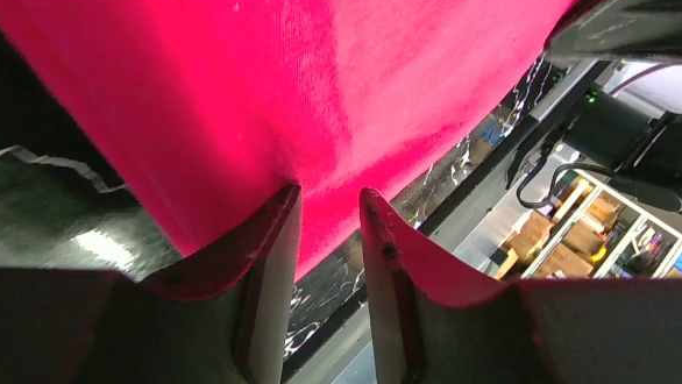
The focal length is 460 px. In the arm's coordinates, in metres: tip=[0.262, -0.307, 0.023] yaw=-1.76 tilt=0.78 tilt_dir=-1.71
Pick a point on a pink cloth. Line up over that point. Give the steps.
Pink cloth: pixel (341, 5)
Spot straight below the gripper: (318, 189)
Gap right in the picture ≈ 0.010 m
Gap up in the picture ≈ 0.064 m
Picture right, in the arm's axes = (cos(yaw), sin(yaw)) = (cos(-1.76), sin(-1.76)) = (-0.188, -0.982)
Picture up, in the arm's axes = (-sin(yaw), cos(yaw)) = (0.982, -0.188)
Move = gap right · picture right + gap up · picture up = 0.010 · (-0.188, -0.982) + 0.064 · (0.982, -0.188) = (0.061, -0.022) m
Goal = tip + move = (0.262, -0.307) + (0.061, -0.022) = (0.323, -0.329) m
Length of the move = √(0.061² + (-0.022)²) = 0.065 m
Lined up before moving (within 0.02 m)? 0.065 ≥ 0.02, so no
